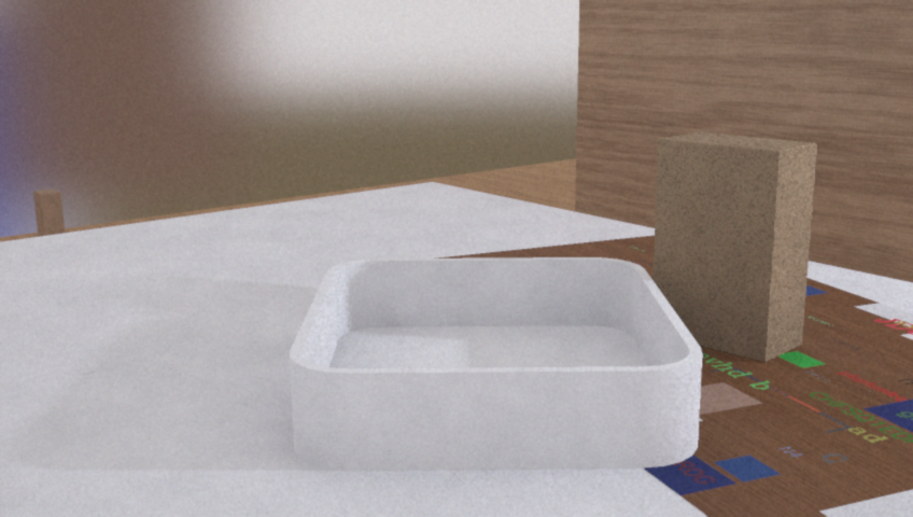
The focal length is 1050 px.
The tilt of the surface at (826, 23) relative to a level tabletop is 90°.
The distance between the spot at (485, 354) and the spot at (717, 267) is 0.162 m.
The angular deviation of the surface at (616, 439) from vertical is 0°.
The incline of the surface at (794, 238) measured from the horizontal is 90°.
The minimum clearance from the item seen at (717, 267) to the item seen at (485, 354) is 0.012 m.
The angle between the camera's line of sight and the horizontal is 14°.
